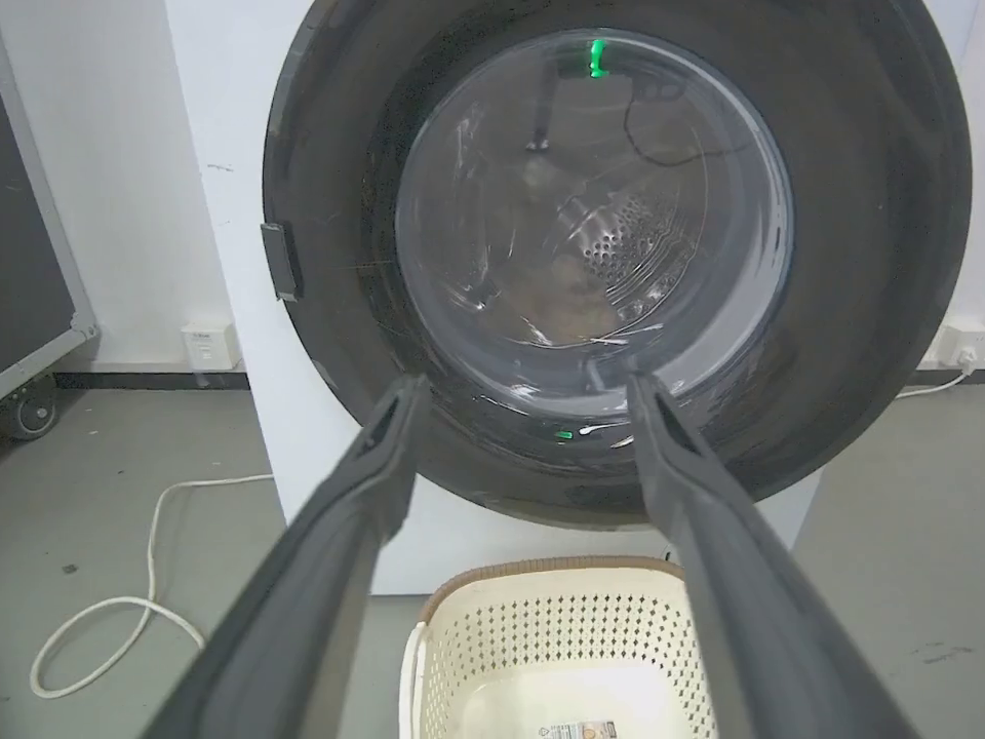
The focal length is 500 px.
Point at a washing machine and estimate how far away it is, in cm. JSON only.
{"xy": [552, 193], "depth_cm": 44.5}
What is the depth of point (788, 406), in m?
0.430
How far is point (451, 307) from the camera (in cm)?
47.9
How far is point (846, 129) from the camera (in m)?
0.350
